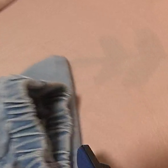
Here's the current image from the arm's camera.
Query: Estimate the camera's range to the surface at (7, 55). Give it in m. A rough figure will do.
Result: 0.31 metres
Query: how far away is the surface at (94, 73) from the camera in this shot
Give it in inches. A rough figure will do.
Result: 8 inches
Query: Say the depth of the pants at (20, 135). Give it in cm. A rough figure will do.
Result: 13 centimetres
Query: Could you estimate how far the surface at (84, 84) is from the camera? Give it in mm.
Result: 189 millimetres
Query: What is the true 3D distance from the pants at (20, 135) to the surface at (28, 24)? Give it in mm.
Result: 282 millimetres
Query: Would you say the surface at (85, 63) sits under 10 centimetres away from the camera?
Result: nope
